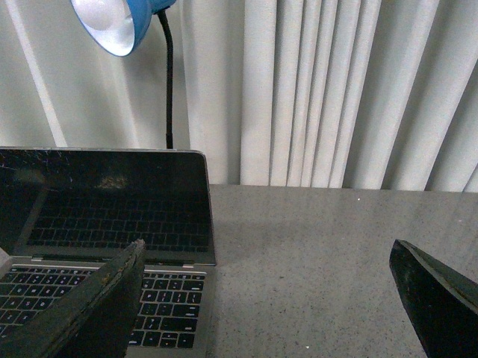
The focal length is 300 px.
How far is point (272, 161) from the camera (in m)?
0.60
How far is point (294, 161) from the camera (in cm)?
58.8
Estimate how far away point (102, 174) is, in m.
0.32
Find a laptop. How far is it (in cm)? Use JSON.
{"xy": [65, 225], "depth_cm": 37.7}
